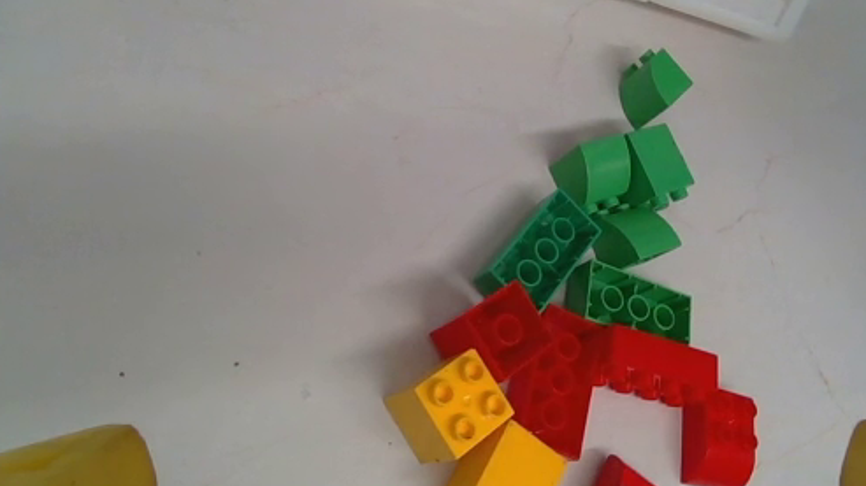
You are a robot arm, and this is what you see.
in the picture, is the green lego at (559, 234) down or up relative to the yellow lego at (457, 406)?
Up.
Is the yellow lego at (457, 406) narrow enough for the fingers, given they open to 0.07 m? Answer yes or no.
Yes.
